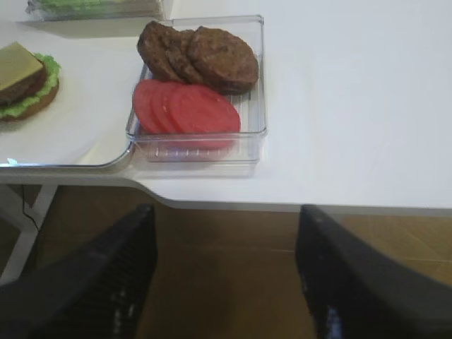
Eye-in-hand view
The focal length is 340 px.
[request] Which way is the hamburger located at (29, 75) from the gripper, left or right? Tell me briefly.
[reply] Looks like left.
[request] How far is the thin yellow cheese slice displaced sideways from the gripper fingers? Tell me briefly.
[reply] About 23.7 cm to the left.
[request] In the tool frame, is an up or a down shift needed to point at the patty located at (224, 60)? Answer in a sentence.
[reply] The gripper should go up.
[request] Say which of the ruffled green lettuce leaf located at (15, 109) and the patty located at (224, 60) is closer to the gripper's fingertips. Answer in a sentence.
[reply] It's the patty that's closer.
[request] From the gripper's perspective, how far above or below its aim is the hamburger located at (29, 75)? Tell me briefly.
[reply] Should be 1.1 cm up.
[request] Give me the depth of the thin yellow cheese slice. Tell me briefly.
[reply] 39.9 cm from the camera.
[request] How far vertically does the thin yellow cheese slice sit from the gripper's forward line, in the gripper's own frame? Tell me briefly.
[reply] Looks like 2.2 cm up.
